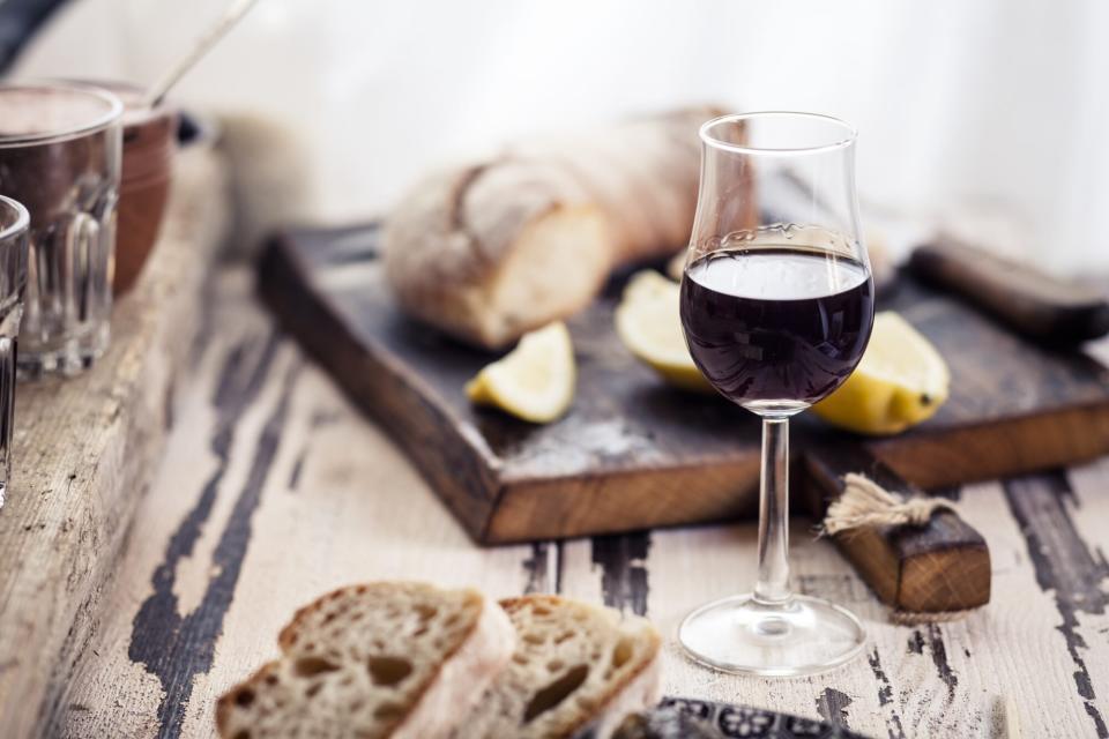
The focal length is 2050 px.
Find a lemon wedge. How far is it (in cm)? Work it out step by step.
Location: (890, 382)
Endpoints: (841, 427), (930, 342)
Size in pixels = √((930 - 841)² + (427 - 342)²) = 123 px
True size ≈ 4.2 cm
Depth = focal length · true size / size in pixels = 2050 · 4.2 / 123 = 70.0 cm
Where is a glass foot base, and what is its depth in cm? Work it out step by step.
Location: (771, 635)
Endpoints: (678, 635), (865, 637)
Size in pixels = √((865 - 678)² + (637 - 635)²) = 187 px
True size ≈ 5.7 cm
Depth = focal length · true size / size in pixels = 2050 · 5.7 / 187 = 62.5 cm
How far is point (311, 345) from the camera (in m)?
0.862
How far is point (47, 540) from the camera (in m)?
0.580
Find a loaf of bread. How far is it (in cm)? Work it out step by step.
Location: (543, 226)
Endpoints: (395, 291), (719, 113)
Size in pixels = √((719 - 395)² + (291 - 113)²) = 370 px
True size ≈ 14.7 cm
Depth = focal length · true size / size in pixels = 2050 · 14.7 / 370 = 81.4 cm
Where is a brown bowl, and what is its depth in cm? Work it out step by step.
Location: (140, 179)
Endpoints: (126, 290), (142, 89)
Size in pixels = √((142 - 126)² + (290 - 89)²) = 202 px
True size ≈ 7.3 cm
Depth = focal length · true size / size in pixels = 2050 · 7.3 / 202 = 74.1 cm
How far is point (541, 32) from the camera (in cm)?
103.3
